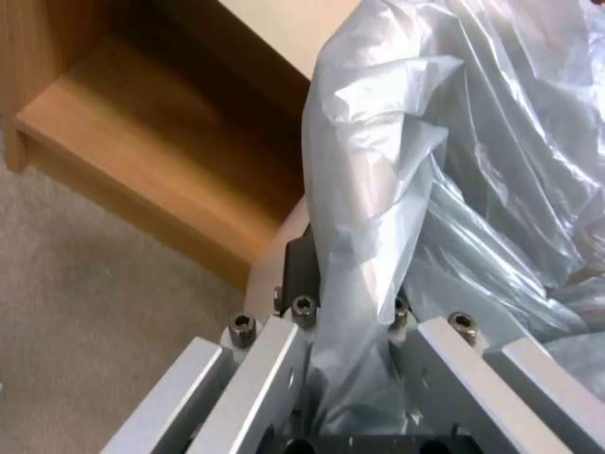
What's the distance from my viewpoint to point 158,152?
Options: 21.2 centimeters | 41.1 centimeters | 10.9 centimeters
41.1 centimeters

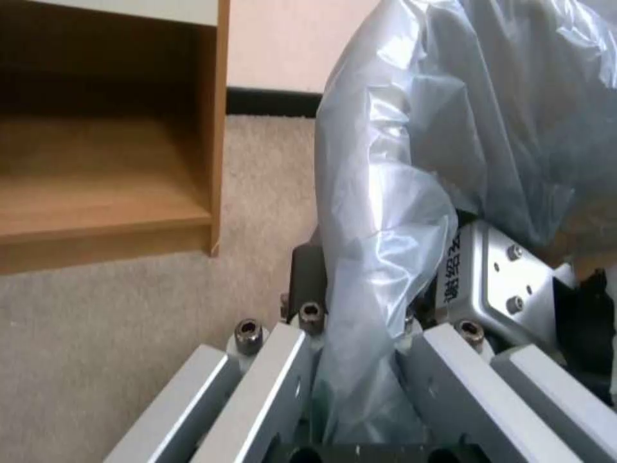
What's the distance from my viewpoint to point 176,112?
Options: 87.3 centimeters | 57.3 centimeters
57.3 centimeters

